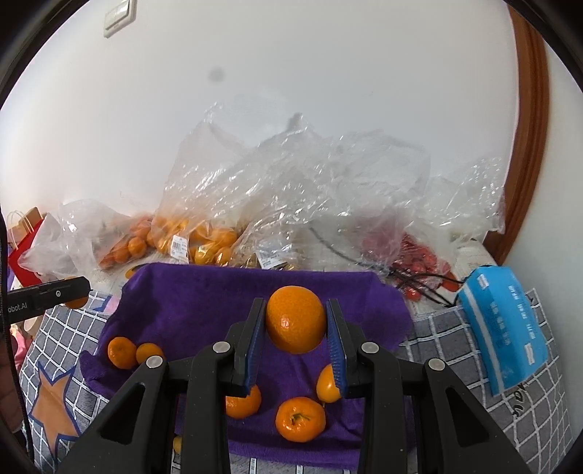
The distance between the lens and point x=286, y=420 is 14.0 centimetres.
Point x=320, y=279 has a depth from the camera of 26.7 centimetres.
In this photo, of point x=148, y=180 and point x=149, y=349, the more distant one is point x=148, y=180.
Seen from the camera, point x=319, y=229 lies at a depth of 25.9 centimetres.
Looking through the camera, point x=381, y=209 is about 21.3 centimetres away.
The vector from point x=320, y=279 to point x=286, y=420 has a length of 16.5 centimetres.
From the lens, point x=275, y=70 is about 25.4 centimetres away.
